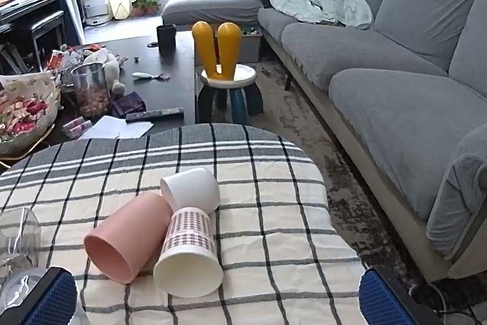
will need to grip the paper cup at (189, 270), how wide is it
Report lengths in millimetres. 62 mm wide.
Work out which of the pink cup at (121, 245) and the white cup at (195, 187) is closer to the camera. Closer: the pink cup
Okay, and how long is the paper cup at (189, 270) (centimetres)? Somewhere around 10.0 cm.
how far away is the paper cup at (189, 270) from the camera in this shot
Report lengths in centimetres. It's roughly 34.9 cm from the lens.
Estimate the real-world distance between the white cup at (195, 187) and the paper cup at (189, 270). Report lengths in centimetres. Just about 11.7 cm.
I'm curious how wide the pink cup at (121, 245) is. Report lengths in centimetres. Maybe 6.6 cm.
